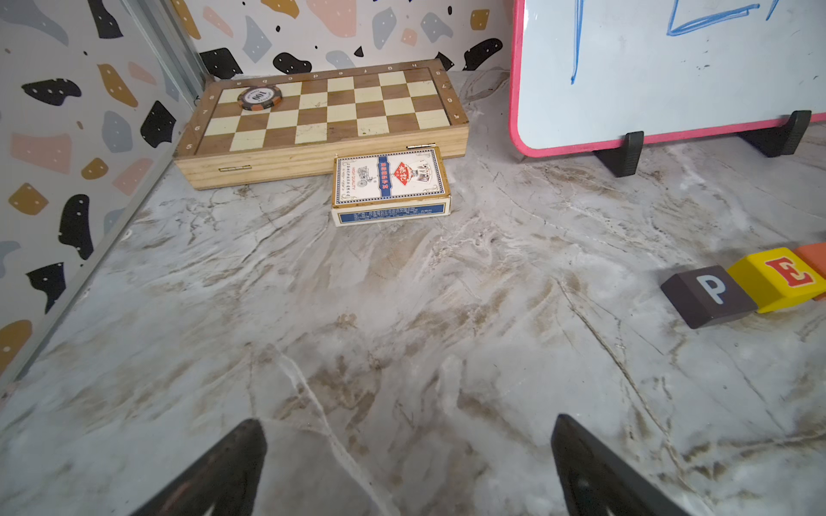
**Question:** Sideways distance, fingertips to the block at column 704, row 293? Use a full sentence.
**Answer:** Measured sideways from the fingers, the position of the block at column 704, row 293 is 6.7 inches right.

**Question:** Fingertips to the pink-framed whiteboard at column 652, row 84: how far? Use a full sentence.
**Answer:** The gap between the jaw tips and the pink-framed whiteboard at column 652, row 84 is about 11.0 inches.

